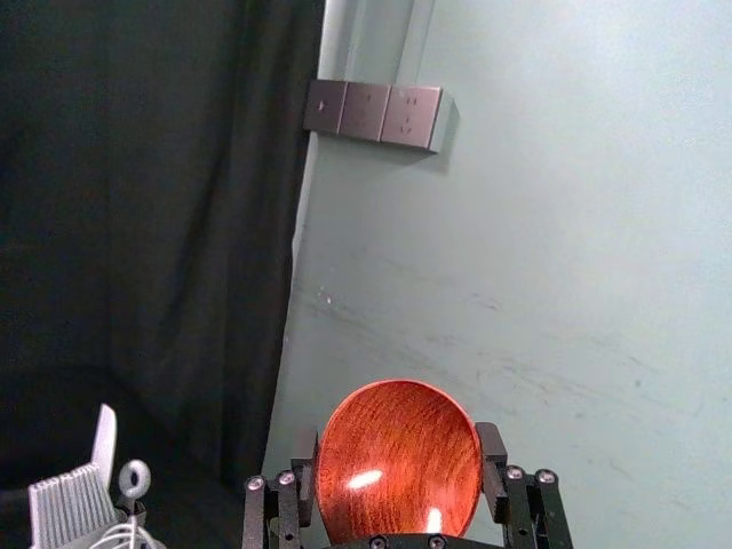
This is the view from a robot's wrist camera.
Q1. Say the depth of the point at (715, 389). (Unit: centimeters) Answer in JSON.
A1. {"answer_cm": 51.0}

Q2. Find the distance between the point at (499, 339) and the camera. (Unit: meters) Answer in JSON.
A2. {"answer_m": 0.658}

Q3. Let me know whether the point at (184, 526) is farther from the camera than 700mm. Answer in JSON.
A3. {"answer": false}

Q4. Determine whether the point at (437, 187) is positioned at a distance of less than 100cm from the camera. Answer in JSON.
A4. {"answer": true}

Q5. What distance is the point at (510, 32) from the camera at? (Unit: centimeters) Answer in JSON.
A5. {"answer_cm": 62.0}

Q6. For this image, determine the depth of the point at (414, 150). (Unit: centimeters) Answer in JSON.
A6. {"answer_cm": 71.9}

